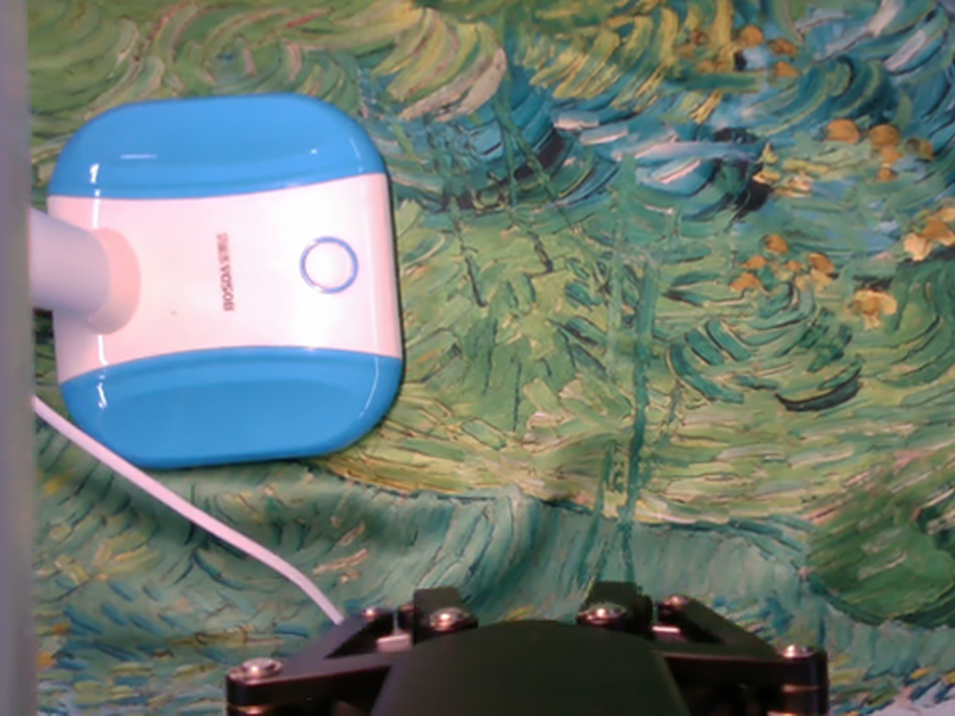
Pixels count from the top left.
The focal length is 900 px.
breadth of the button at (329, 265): 1in
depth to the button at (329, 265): 16in
